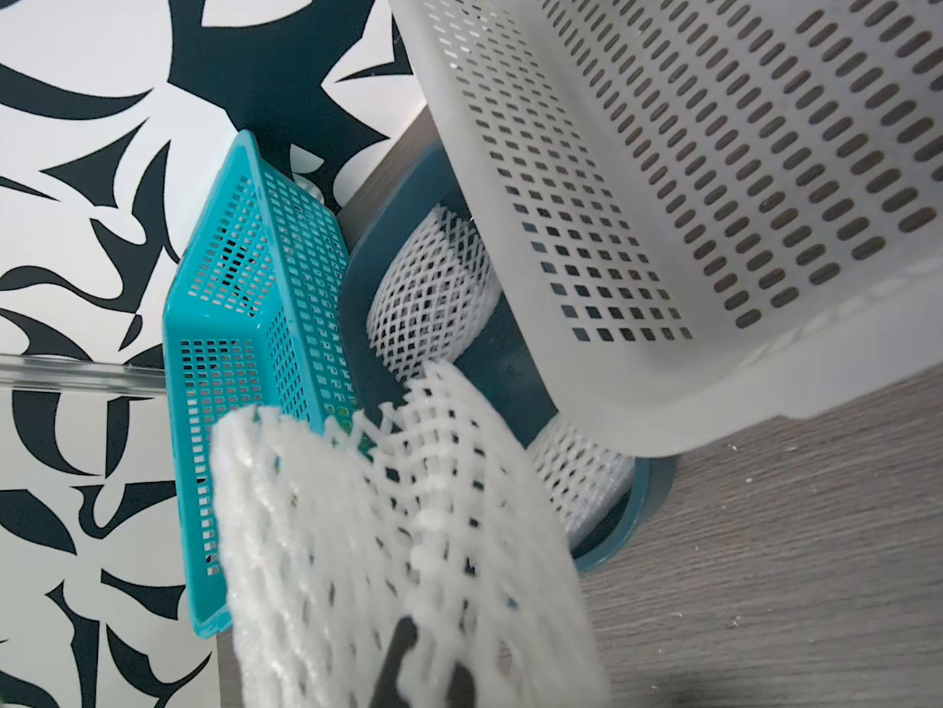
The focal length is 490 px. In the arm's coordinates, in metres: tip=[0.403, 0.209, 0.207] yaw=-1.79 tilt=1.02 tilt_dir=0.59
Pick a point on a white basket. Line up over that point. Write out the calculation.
White basket: pixel (753, 127)
Spot straight below the gripper: (765, 534)
Offset right in the picture ~ 0.014 m (measured in the arm's xy plane; from this camera angle, the point appears left of the landing spot)
Offset up in the picture ~ 0.171 m
Picture right, in the arm's axes = (cos(yaw), sin(yaw)) = (cos(-1.79), sin(-1.79)) = (-0.217, -0.976)
Picture up, in the arm's axes = (-sin(yaw), cos(yaw)) = (0.976, -0.217)
Move = offset right * picture right + offset up * picture up = 0.014 * (-0.217, -0.976) + 0.171 * (0.976, -0.217) = (0.164, -0.051) m
Target = tip + move = (0.403, 0.209) + (0.164, -0.051) = (0.567, 0.158) m
Distance to move = sqrt(0.164**2 + (-0.051)**2) = 0.172 m
Already lined up (within 0.02 m)? 0.172 >= 0.02, so no
